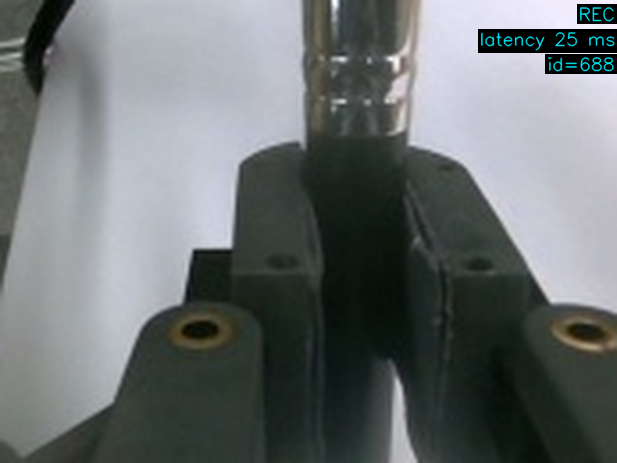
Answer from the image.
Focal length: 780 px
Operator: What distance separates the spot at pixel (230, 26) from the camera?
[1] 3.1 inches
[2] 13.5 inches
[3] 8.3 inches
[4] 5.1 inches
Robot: [2] 13.5 inches
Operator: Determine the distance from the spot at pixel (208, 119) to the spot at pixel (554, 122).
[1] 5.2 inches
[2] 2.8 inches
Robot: [1] 5.2 inches
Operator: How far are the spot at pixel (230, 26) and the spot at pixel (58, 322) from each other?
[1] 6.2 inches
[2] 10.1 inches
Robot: [1] 6.2 inches
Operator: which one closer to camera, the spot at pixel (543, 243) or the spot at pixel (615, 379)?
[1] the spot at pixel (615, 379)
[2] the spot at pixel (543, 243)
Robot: [1] the spot at pixel (615, 379)
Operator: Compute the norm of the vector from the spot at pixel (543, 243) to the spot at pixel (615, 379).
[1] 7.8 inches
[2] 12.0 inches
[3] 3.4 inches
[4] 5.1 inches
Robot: [1] 7.8 inches
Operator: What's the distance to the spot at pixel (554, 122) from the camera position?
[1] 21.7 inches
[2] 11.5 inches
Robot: [2] 11.5 inches
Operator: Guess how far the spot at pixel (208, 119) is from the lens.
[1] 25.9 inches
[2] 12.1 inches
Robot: [2] 12.1 inches
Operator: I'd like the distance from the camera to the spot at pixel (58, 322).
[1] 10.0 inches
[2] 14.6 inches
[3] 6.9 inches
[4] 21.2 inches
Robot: [1] 10.0 inches
